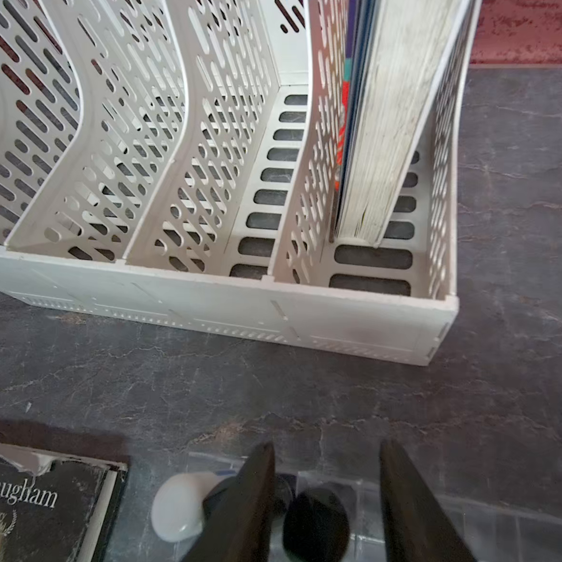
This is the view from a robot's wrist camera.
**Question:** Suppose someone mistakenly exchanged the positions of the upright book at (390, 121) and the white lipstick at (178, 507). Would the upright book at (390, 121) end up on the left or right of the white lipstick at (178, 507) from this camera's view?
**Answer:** left

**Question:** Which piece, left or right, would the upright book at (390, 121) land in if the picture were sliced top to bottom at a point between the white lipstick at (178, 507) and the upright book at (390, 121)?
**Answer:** right

